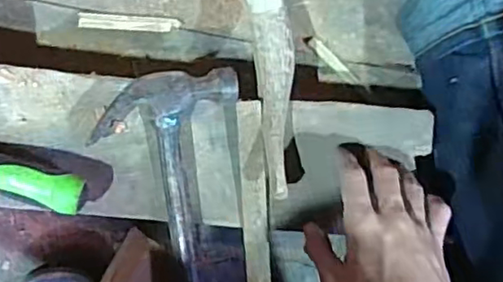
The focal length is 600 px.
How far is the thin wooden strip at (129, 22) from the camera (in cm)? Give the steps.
Endpoints: (77, 20), (181, 26)
Real size ≈ 10.3 cm
Size in pixels = √((181 - 77)² + (26 - 20)²) = 104 px
Distance = focal length · real size / size in pixels = 600 · 10.3 / 104 = 59.4 cm
